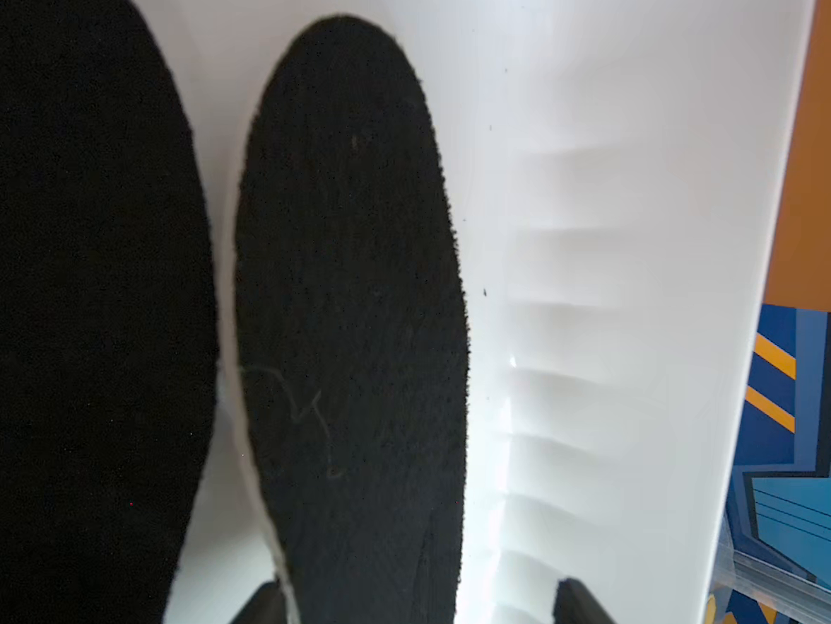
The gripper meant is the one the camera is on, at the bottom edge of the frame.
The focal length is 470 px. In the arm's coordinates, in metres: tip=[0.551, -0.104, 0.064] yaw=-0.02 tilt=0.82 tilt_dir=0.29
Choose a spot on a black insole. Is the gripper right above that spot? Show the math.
Black insole: pixel (352, 323)
Going straight down, the gripper lands at: (355, 552)
Error right in the picture: about 0.004 m
Error up in the picture: about 0.051 m
Picture right, in the arm's axes = (cos(yaw), sin(yaw)) = (cos(-0.02), sin(-0.02)) = (1.000, -0.020)
Picture up, in the arm's axes = (-sin(yaw), cos(yaw)) = (0.020, 1.000)
Move = error right * picture right + error up * picture up = 0.004 * (1.000, -0.020) + 0.051 * (0.020, 1.000) = (0.005, 0.051) m
Target = tip + move = (0.551, -0.104) + (0.005, 0.051) = (0.556, -0.053) m
Length of the move = sqrt(0.005^2 + 0.051^2) = 0.051 m
Lined up (within 0.02 m)? 0.051 >= 0.02, so no
